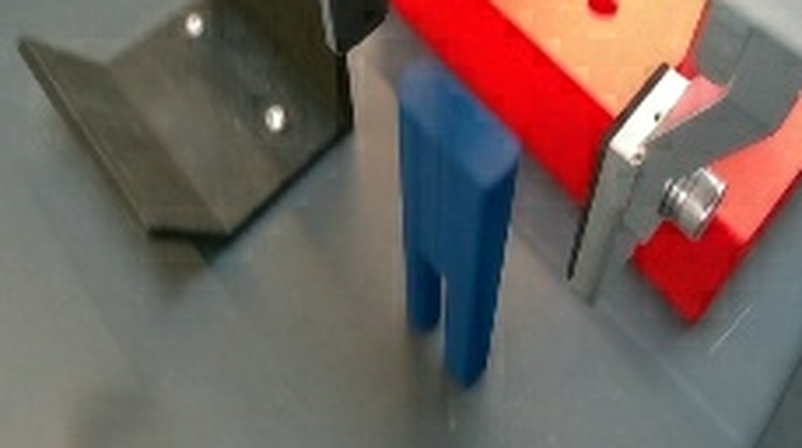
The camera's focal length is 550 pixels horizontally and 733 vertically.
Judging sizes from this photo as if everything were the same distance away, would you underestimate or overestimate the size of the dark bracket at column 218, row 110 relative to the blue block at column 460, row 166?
underestimate
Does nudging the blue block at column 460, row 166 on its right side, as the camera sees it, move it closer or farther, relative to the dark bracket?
closer
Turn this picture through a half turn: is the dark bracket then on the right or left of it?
right
